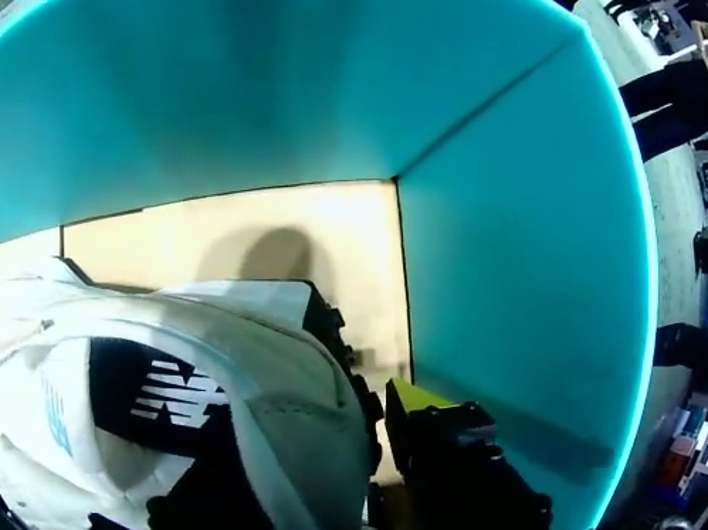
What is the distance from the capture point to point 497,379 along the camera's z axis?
0.314ft

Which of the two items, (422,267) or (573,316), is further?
(422,267)

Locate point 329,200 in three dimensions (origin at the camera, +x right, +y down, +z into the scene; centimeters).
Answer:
(-1.3, -3.5, 15.8)

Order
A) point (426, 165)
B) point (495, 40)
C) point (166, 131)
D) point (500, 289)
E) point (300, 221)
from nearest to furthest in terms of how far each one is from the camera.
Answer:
1. point (495, 40)
2. point (166, 131)
3. point (500, 289)
4. point (426, 165)
5. point (300, 221)

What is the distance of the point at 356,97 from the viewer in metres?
0.078

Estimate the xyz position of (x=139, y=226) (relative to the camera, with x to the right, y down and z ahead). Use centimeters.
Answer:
(-11.6, -2.2, 13.2)

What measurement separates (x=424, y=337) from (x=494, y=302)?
62 millimetres

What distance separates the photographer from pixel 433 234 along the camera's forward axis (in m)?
0.135

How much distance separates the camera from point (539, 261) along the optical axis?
0.075 m

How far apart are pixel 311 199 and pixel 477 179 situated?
0.088 metres

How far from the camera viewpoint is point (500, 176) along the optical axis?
0.087 metres

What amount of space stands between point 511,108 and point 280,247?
12.2 centimetres

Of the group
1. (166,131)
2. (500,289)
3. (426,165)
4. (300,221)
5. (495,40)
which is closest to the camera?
(495,40)

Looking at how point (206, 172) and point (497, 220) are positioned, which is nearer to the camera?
point (497, 220)

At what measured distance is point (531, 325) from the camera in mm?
79

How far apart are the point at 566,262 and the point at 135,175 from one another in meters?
0.151

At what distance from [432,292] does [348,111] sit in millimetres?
92

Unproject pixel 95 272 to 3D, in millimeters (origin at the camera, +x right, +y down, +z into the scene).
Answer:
(-146, 3, 124)

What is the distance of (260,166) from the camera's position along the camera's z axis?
0.390ft

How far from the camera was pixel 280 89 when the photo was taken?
2.72 inches

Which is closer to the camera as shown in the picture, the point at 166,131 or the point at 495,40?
the point at 495,40

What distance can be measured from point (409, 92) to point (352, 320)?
0.384 feet

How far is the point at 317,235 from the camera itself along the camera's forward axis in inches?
6.15
